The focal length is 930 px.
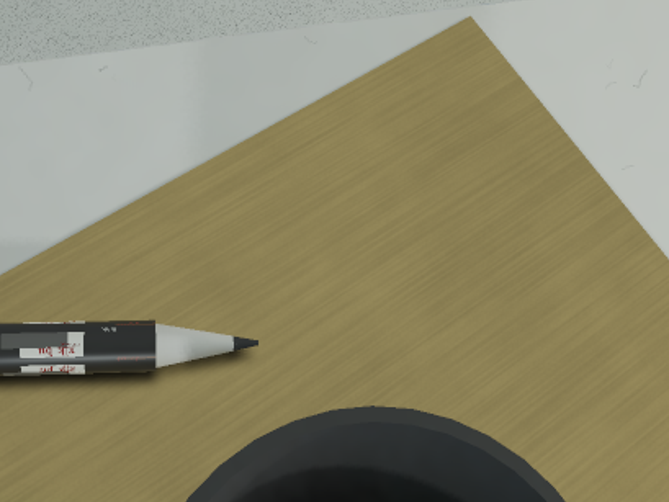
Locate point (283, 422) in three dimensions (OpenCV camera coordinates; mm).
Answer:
(-16, 53, 285)

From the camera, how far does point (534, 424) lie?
0.30 meters

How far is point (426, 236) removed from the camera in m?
0.32

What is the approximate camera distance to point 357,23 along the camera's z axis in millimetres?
344

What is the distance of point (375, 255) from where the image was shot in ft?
1.02

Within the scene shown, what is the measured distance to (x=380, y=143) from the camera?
0.33m

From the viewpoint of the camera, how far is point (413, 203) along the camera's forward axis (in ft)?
1.05

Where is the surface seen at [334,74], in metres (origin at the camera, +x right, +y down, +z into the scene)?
(0.000, -0.063, 0.334)

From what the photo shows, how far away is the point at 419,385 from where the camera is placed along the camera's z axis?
0.30 metres

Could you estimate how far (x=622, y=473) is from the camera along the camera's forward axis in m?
0.30

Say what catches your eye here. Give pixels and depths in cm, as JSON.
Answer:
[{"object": "marker", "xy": [69, 347], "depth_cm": 26.6}]

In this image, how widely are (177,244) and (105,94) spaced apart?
0.06 metres
